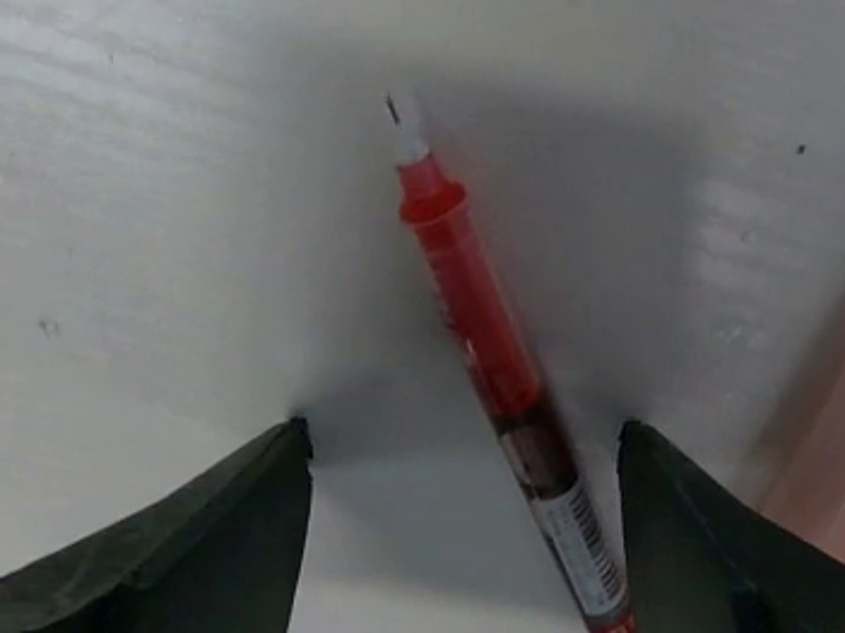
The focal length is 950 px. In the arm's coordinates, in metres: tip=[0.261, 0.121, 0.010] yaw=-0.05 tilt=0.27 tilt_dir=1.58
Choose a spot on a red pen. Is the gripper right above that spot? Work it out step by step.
Red pen: at (501, 364)
Going straight down, the gripper lands at: (460, 444)
Error right in the picture ≈ 0.007 m
Error up in the picture ≈ 0.021 m
Picture right, in the arm's axes = (cos(yaw), sin(yaw)) = (cos(-0.05), sin(-0.05)) = (0.999, -0.050)
Picture up, in the arm's axes = (-sin(yaw), cos(yaw)) = (0.050, 0.999)
Move = error right × picture right + error up × picture up = 0.007 × (0.999, -0.050) + 0.021 × (0.050, 0.999) = (0.008, 0.021) m
Target = tip + move = (0.261, 0.121) + (0.008, 0.021) = (0.269, 0.142) m
Length of the move = √(0.008² + 0.021²) = 0.022 m
Lined up (within 0.02 m)? 0.022 ≥ 0.02, so no
